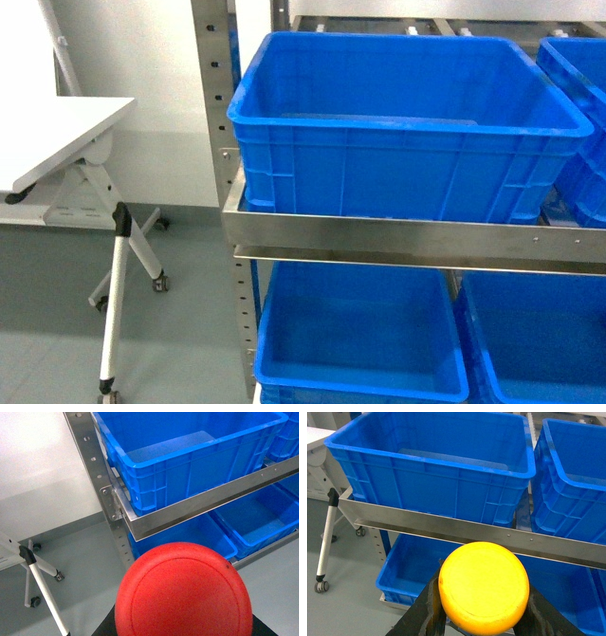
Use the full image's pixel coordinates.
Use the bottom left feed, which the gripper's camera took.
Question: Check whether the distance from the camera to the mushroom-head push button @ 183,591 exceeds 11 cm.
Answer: No.

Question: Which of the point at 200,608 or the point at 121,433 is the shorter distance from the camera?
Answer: The point at 200,608.

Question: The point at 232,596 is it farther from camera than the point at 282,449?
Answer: No.

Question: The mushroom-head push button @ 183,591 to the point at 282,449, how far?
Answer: 66.6 cm.

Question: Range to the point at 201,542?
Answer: 103.8 cm.

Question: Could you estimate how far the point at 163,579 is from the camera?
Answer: 7.7 cm.

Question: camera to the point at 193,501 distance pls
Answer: 52.4 cm.

